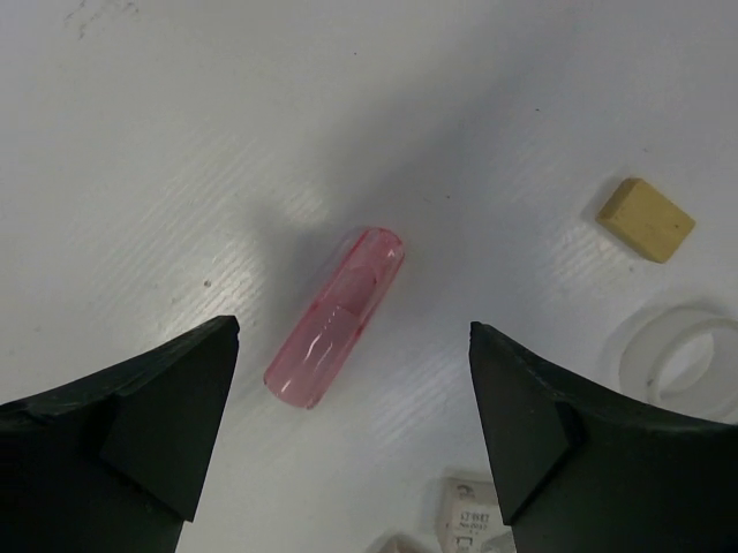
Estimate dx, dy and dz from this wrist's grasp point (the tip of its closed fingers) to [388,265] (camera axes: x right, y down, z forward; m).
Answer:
(0.014, -0.023, 0.038)

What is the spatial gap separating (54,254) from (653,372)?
0.875ft

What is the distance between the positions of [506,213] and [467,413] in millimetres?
92

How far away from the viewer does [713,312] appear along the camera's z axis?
0.204 m

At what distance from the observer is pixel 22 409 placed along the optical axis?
73mm

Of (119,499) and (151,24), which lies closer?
(119,499)

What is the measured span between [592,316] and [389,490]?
12.4 centimetres

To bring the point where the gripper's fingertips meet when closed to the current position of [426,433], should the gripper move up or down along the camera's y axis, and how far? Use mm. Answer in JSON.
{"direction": "down", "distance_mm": 55}

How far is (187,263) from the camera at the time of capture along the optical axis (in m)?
0.192

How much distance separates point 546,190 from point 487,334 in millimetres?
92

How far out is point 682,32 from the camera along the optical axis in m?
0.183

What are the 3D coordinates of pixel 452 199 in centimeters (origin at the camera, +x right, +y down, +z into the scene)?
(3.5, -3.4, 19.2)

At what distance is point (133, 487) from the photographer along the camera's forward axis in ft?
0.287

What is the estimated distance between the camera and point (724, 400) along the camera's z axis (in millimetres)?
212

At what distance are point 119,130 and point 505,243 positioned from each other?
167 millimetres

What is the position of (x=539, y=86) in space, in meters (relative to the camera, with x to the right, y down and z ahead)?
(0.070, -0.080, 0.185)

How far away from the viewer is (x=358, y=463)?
0.695 ft

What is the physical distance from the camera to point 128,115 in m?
0.181

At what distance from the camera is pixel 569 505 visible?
0.076m

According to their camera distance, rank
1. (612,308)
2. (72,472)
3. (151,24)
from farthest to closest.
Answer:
(612,308) > (151,24) > (72,472)

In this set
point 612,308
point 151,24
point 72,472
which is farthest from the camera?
point 612,308

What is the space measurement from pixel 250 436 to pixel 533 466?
5.84 inches

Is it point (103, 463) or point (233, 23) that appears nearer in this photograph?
point (103, 463)

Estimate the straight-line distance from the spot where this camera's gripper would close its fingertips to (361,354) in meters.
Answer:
0.055

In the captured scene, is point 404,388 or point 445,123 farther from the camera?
point 404,388

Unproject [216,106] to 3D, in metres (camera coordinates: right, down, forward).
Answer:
(-0.062, -0.070, 0.181)

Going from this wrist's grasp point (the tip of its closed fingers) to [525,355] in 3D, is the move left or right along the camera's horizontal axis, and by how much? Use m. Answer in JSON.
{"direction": "right", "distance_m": 0.044}
